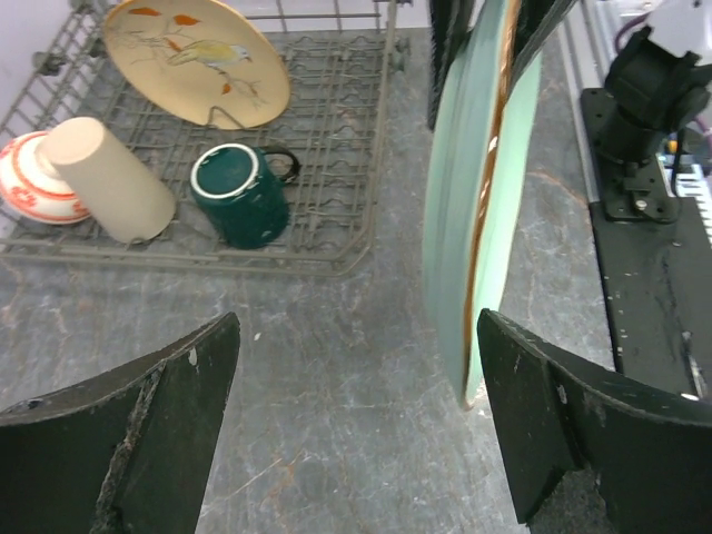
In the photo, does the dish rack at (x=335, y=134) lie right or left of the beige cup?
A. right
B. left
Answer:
A
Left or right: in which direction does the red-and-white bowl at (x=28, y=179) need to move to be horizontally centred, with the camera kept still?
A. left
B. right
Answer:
B
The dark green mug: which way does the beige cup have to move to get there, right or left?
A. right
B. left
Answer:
A
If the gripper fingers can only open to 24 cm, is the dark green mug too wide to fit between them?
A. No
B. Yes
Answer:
A
